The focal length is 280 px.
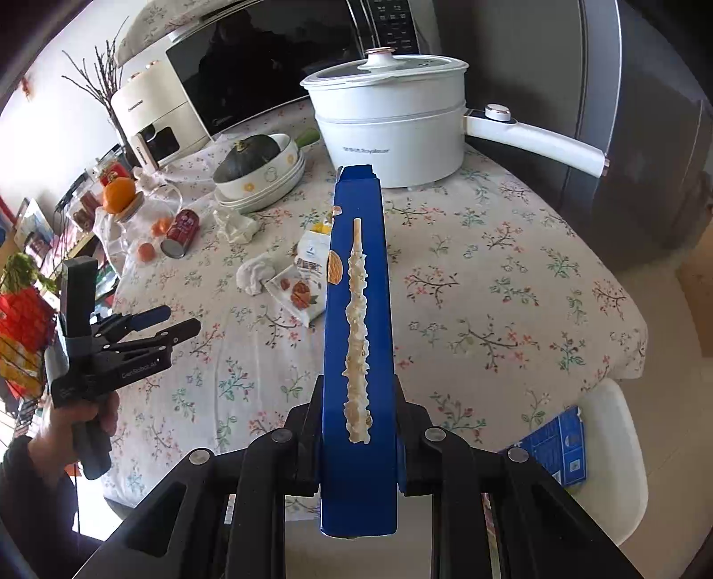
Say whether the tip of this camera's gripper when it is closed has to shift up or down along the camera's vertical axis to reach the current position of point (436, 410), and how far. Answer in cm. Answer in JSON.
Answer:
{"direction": "down", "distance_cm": 4.3}

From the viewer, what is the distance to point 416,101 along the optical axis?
23.8 cm

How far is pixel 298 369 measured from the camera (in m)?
0.26

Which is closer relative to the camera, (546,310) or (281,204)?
(546,310)

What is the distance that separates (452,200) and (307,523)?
0.41 metres

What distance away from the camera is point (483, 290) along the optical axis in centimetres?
25.5

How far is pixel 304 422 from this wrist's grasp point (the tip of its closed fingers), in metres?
0.04

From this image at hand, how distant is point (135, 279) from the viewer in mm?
427

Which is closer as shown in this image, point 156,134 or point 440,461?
point 440,461

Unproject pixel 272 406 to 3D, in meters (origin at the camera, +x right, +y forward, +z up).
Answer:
(-0.082, 0.241, -0.089)

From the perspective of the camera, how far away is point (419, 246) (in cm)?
30.2

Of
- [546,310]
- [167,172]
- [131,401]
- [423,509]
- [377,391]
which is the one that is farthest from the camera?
[167,172]

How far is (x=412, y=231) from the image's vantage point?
0.32m

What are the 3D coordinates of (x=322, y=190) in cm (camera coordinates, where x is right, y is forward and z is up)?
(-5.7, 40.2, 19.5)

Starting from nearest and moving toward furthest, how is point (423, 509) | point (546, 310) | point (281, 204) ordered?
point (423, 509), point (546, 310), point (281, 204)

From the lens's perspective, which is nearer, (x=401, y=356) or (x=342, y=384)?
(x=342, y=384)

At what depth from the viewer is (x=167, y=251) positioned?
0.40 m

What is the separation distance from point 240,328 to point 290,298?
72 mm

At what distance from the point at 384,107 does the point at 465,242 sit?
18.4 centimetres

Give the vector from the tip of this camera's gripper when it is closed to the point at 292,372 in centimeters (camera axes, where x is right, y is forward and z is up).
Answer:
(-6.5, 12.8, -2.0)

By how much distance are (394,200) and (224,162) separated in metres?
0.28

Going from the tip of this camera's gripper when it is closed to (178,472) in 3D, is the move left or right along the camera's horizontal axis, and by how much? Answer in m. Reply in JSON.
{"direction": "left", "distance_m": 0.053}

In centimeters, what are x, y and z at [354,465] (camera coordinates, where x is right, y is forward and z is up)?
(-0.1, 8.0, -5.0)

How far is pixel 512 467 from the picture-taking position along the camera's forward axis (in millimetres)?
61

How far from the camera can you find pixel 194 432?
0.788 feet

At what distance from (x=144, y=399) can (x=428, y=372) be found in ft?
1.18

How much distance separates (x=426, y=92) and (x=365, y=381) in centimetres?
31.5
